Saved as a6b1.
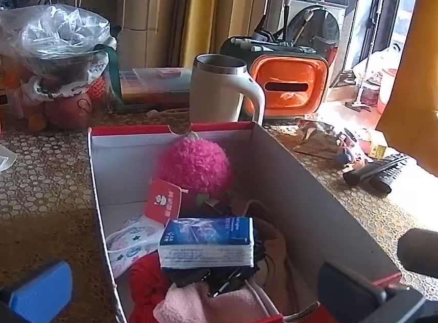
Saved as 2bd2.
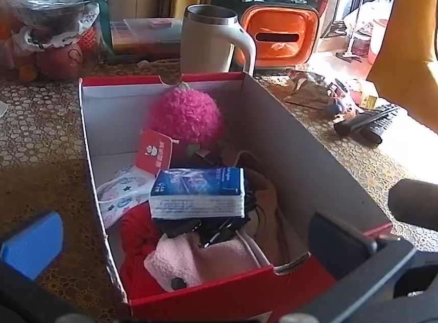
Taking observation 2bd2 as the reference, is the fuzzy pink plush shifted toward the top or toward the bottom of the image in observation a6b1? toward the bottom
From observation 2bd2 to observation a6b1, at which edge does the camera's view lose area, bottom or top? bottom
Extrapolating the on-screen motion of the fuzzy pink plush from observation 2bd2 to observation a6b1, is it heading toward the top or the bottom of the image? the bottom
